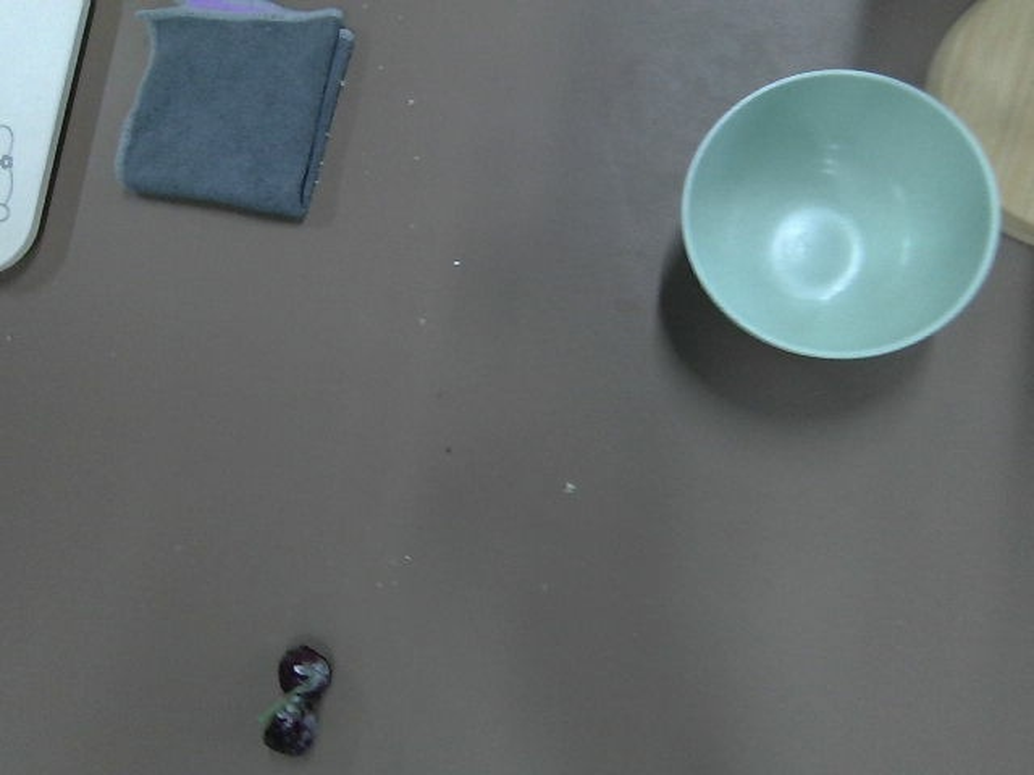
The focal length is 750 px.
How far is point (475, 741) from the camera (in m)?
0.381
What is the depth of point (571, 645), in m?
0.379
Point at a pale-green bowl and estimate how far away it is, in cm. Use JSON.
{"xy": [842, 217], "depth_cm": 37.6}
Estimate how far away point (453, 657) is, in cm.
38.9
